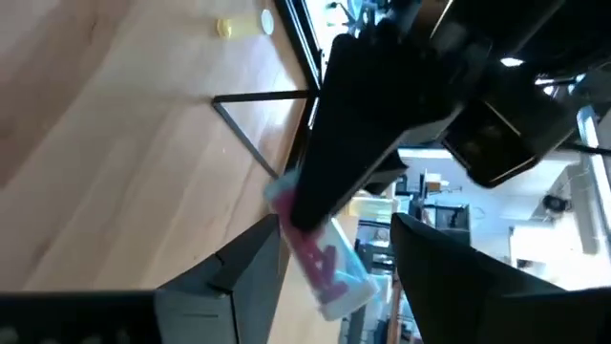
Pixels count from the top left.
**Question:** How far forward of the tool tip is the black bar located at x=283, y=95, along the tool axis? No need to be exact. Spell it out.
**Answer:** Twenty-four centimetres

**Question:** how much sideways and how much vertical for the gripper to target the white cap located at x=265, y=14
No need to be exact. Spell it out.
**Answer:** Left by six centimetres; up by ten centimetres

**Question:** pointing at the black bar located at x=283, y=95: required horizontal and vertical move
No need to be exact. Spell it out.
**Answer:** Left by four centimetres; up by two centimetres

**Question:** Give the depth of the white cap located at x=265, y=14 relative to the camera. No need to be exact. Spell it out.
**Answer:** Thirty-four centimetres

